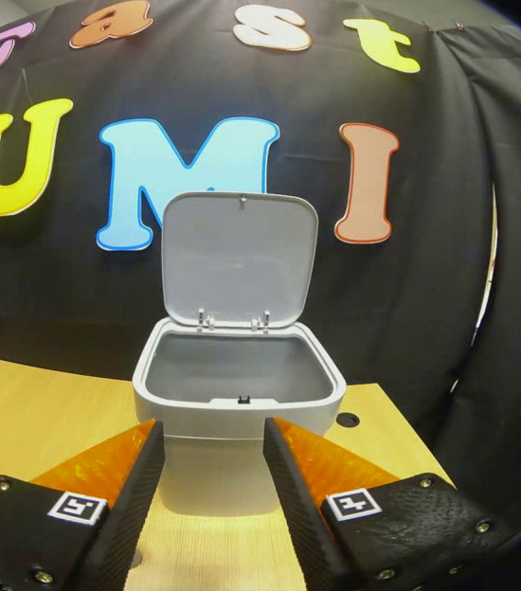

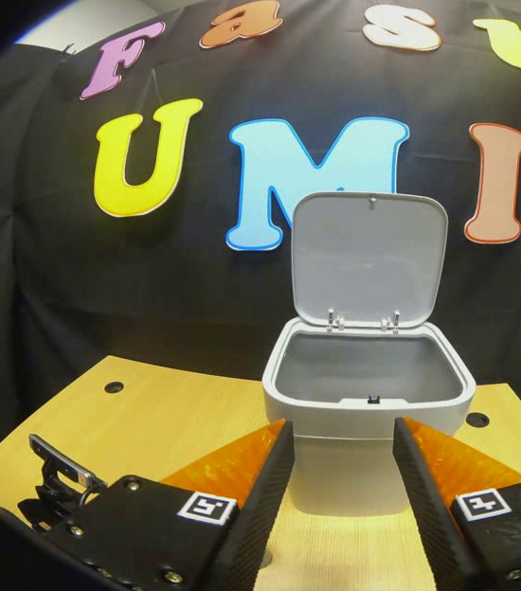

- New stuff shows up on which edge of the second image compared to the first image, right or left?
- left
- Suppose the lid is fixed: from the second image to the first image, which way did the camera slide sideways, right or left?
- right
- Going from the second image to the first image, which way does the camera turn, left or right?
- right
